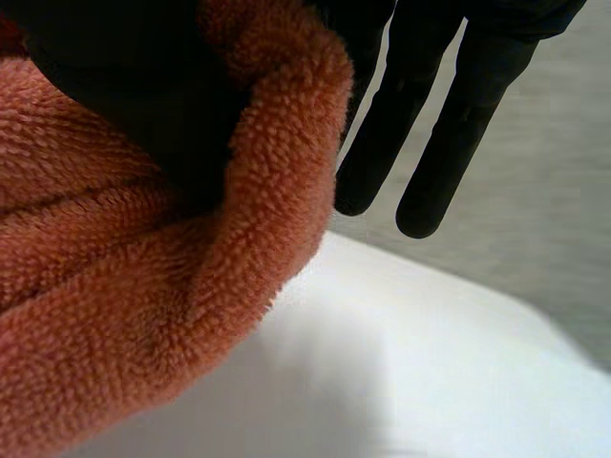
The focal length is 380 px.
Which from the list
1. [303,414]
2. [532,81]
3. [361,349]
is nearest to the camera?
[303,414]

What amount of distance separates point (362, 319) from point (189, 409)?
0.566ft

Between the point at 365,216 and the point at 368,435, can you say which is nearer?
the point at 368,435

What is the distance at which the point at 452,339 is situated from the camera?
1.075ft

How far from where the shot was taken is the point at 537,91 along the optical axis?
0.487 m

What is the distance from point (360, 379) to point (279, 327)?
63 millimetres

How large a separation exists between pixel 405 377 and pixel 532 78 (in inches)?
17.35

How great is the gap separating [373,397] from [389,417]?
15 mm

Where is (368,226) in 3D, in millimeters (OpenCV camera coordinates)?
(99, 1, 569)

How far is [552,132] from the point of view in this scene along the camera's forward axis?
49.5cm

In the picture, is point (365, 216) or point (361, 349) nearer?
point (361, 349)

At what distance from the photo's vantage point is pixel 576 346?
16.34 inches

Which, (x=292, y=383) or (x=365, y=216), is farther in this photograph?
(x=365, y=216)

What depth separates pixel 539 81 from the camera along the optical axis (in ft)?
1.587

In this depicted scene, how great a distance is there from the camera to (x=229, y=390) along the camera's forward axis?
0.189 metres

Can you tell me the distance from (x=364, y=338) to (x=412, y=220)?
0.547 ft

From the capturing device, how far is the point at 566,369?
1.128 feet

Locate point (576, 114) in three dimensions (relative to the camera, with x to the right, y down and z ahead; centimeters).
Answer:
(35.7, -14.6, 48.5)

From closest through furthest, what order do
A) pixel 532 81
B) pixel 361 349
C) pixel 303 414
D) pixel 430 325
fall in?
1. pixel 303 414
2. pixel 361 349
3. pixel 430 325
4. pixel 532 81

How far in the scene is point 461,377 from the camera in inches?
10.64

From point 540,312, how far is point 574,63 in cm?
32.5

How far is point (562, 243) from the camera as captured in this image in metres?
0.525

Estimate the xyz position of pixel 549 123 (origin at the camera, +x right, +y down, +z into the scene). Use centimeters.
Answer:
(32.7, -13.6, 49.3)
